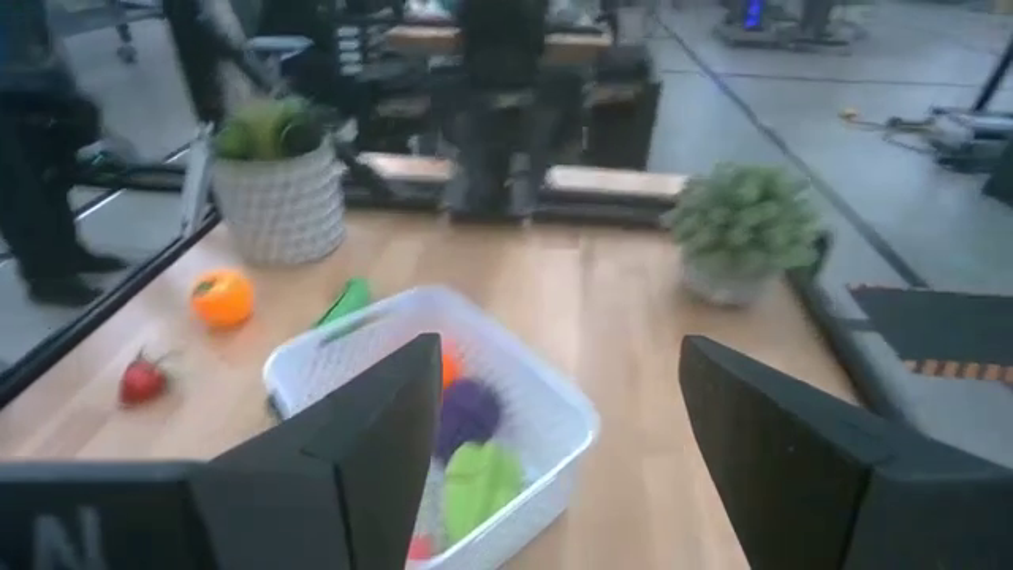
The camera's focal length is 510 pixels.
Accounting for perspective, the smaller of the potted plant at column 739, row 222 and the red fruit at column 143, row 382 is the red fruit.
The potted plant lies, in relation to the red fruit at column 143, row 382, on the right side of it in the image.
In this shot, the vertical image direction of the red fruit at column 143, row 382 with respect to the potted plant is down.
